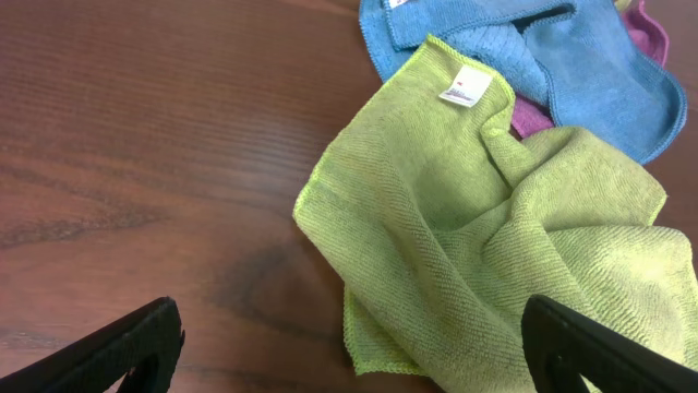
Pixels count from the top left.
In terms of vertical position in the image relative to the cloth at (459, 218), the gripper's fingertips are further down.
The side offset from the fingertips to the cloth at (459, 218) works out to 2.7 in right.
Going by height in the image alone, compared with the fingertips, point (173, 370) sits lower.
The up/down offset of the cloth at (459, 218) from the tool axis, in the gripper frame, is 1.2 in down.
